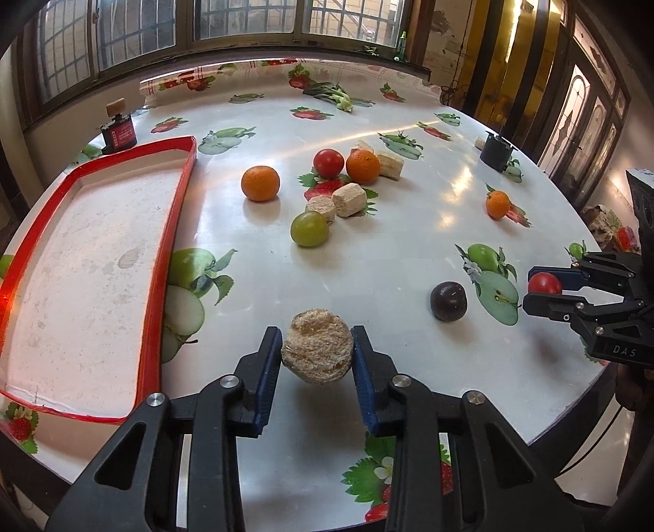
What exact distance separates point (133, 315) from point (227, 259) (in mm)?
82

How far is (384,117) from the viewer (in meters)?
0.44

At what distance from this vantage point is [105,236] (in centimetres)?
17.8

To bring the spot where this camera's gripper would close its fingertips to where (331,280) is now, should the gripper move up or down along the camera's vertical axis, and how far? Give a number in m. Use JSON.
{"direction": "up", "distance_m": 0.026}

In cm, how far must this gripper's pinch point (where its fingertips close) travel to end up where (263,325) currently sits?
3.6

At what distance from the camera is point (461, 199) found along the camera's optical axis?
0.884ft

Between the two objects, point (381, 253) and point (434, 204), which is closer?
point (381, 253)

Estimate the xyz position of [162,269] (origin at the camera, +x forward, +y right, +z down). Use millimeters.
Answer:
(143, -98, 0)

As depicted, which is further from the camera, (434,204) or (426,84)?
(426,84)

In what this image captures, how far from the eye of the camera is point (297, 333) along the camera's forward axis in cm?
10.9

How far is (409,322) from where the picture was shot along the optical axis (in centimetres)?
15.9

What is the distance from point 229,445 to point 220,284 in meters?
0.12

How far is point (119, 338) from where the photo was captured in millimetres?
126

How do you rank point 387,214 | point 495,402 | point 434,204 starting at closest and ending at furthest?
point 495,402, point 387,214, point 434,204

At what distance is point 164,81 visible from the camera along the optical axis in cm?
38.4

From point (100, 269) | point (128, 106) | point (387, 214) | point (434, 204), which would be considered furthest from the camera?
point (128, 106)

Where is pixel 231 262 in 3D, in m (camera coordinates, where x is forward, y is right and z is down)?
(0.177, -0.060, -0.005)

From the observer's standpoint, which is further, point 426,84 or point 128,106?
point 128,106

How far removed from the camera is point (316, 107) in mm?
435

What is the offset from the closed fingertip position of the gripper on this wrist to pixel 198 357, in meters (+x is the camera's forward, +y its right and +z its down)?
(0.000, -0.068, 0.018)

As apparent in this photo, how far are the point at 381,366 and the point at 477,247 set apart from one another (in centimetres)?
19.6

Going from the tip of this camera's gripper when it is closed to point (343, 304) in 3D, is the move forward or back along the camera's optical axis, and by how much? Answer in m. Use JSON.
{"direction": "forward", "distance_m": 0.033}

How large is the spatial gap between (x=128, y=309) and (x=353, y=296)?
0.16 metres

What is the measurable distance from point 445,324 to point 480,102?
1601 millimetres

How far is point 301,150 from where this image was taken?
11.56 inches

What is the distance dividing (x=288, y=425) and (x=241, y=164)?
0.26 meters

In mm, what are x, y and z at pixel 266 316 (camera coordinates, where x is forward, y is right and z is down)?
(153, -30, 30)
